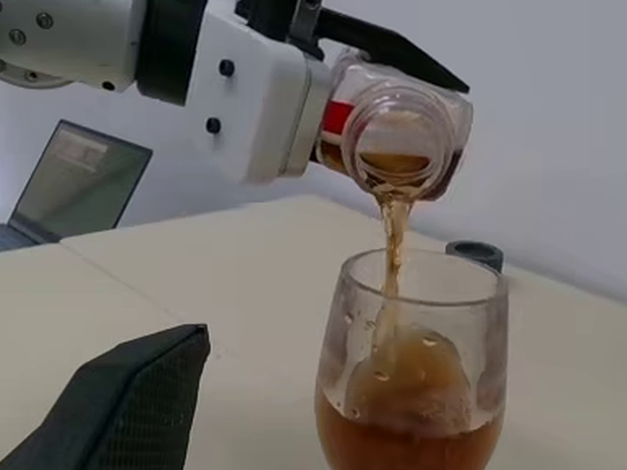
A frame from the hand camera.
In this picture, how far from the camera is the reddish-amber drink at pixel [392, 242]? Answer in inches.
around 8.5 inches

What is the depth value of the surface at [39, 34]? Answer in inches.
around 9.7 inches

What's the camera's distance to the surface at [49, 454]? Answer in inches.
around 2.5 inches

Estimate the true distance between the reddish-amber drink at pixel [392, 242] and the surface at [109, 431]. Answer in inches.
around 6.2 inches

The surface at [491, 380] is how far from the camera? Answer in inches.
around 8.0 inches

